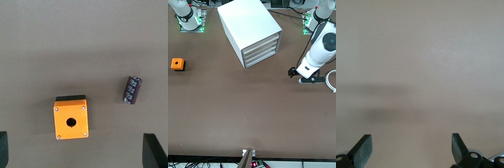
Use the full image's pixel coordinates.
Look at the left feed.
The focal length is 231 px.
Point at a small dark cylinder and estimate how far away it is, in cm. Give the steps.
Location: (132, 90)
Endpoints: (127, 103), (136, 77)
Span in pixels = sqrt((136 - 127)^2 + (103 - 77)^2) = 28 px
True span: about 6.6 cm
Depth = focal length * true span / span in pixels = 231 * 6.6 / 28 = 54.4 cm
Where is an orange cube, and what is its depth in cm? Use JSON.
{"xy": [71, 119], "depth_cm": 51.6}
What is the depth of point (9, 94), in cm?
54.7
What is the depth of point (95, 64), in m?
0.547
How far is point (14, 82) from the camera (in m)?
0.542
